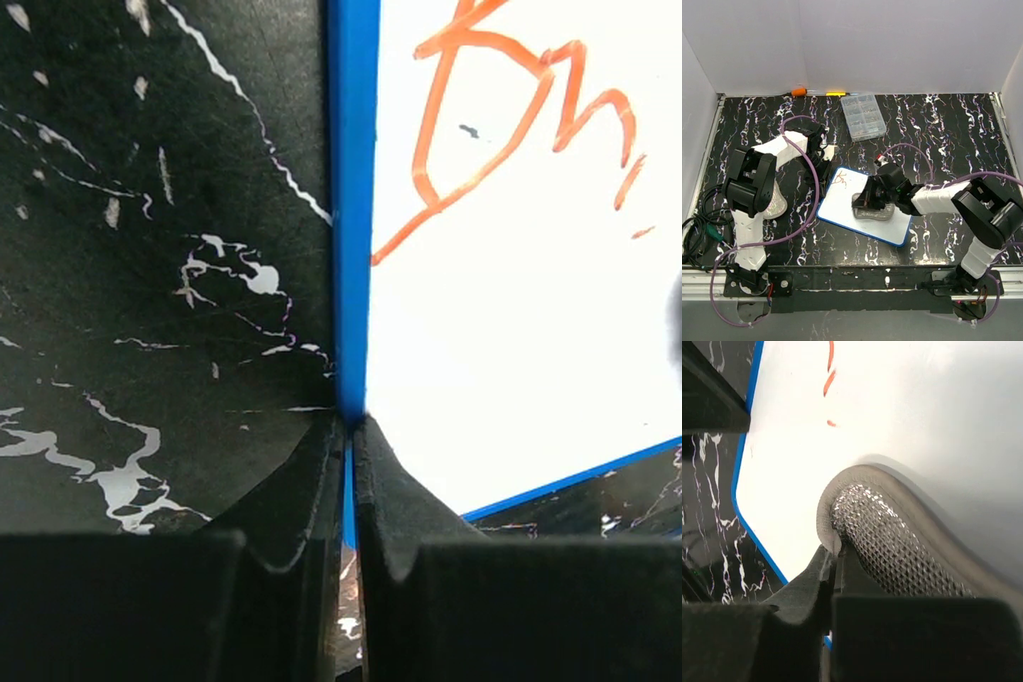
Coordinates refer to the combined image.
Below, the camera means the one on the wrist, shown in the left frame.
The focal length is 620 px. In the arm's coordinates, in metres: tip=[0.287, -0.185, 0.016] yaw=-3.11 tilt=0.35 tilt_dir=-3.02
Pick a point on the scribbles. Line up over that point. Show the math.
Scribbles: pixel (543, 95)
Going straight down, the gripper lands at: (346, 420)
Error right in the image ≈ 0.033 m
Error up in the image ≈ 0.077 m
Image right, in the arm's axes = (cos(yaw), sin(yaw)) = (cos(-3.11), sin(-3.11)) = (-1.000, -0.032)
Image up, in the arm's axes = (-sin(yaw), cos(yaw)) = (0.032, -1.000)
Move = error right · image right + error up · image up = 0.033 · (-1.000, -0.032) + 0.077 · (0.032, -1.000) = (-0.031, -0.078) m
New position = tip + move = (0.287, -0.185) + (-0.031, -0.078) = (0.256, -0.263) m
Length of the move = √((-0.031)² + (-0.078)²) = 0.084 m
Lined up before the move (within 0.02 m)? 0.084 ≥ 0.02, so no
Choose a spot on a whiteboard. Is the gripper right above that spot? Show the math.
Whiteboard: pixel (531, 312)
Going straight down, the gripper lands at: (346, 420)
Error right in the image ≈ 0.046 m
Error up in the image ≈ 0.023 m
Image right, in the arm's axes = (cos(yaw), sin(yaw)) = (cos(-3.11), sin(-3.11)) = (-1.000, -0.032)
Image up, in the arm's axes = (-sin(yaw), cos(yaw)) = (0.032, -1.000)
Move = error right · image right + error up · image up = 0.046 · (-1.000, -0.032) + 0.023 · (0.032, -1.000) = (-0.045, -0.024) m
New position = tip + move = (0.287, -0.185) + (-0.045, -0.024) = (0.242, -0.209) m
Length of the move = √((-0.045)² + (-0.024)²) = 0.051 m
Lined up (within 0.02 m)? 0.051 ≥ 0.02, so no
